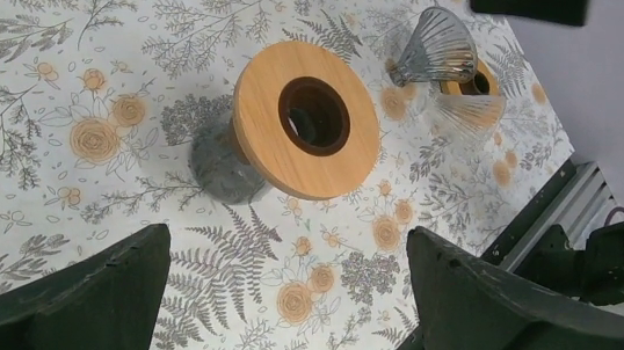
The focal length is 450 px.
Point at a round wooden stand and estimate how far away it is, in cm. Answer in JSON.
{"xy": [294, 136], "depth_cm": 31.3}
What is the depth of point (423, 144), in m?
0.600
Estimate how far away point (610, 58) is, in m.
0.740
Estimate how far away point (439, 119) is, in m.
0.628
